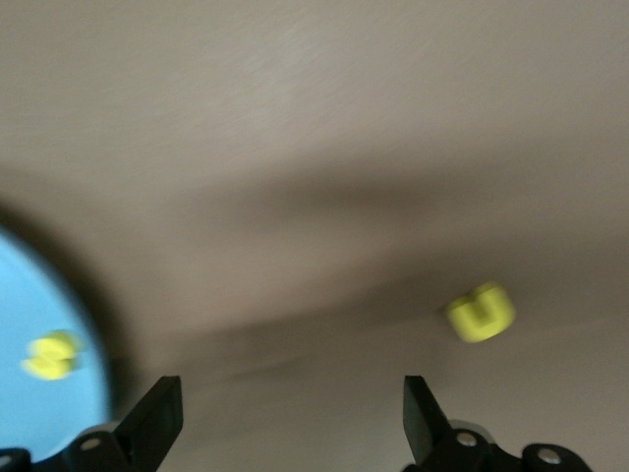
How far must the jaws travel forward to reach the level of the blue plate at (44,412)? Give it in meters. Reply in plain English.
The fingertips would come level with the blue plate at (44,412) after a forward move of 0.038 meters.
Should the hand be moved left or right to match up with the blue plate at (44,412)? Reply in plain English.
In the photo, the blue plate at (44,412) is found to the left of the gripper.
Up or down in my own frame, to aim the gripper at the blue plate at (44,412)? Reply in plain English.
In the tool frame, the vertical direction toward the blue plate at (44,412) is down.
